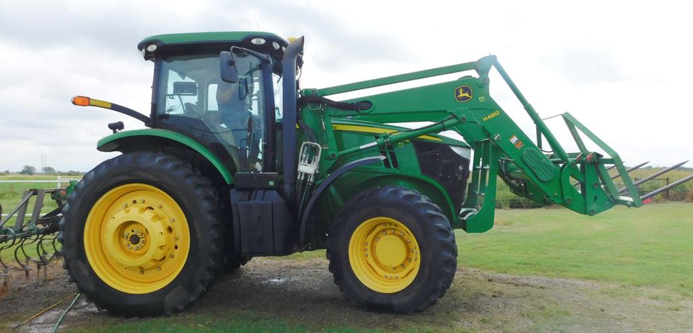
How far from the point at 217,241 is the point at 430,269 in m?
1.88

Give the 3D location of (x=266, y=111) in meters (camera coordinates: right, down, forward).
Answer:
(-0.79, -0.54, 4.67)

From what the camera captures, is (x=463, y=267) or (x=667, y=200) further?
(x=667, y=200)

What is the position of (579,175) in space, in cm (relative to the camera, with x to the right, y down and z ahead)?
(239, 9, 485)

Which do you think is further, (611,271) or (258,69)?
(611,271)

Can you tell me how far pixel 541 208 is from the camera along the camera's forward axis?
50.9 ft

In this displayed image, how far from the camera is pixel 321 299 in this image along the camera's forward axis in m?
4.78

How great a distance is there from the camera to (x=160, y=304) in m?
4.19

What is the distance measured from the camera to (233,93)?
15.3 ft

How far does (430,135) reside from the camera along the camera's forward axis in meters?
5.09

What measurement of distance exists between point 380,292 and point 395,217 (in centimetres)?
68

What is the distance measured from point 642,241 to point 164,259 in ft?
26.0

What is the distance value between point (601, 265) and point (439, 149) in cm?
320

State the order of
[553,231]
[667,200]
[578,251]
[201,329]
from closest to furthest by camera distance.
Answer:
1. [201,329]
2. [578,251]
3. [553,231]
4. [667,200]

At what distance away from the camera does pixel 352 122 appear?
5.07 meters

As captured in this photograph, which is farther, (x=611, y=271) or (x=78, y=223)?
(x=611, y=271)

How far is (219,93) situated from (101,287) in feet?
6.82

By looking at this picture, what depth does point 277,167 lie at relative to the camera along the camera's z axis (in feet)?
15.5

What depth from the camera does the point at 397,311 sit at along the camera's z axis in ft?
13.6

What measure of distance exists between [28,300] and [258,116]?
2981 mm

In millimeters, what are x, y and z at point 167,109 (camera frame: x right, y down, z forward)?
(-1799, -568, 4766)

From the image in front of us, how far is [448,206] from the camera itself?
16.4 feet

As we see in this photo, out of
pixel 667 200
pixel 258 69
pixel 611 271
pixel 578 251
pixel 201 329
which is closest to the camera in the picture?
pixel 201 329
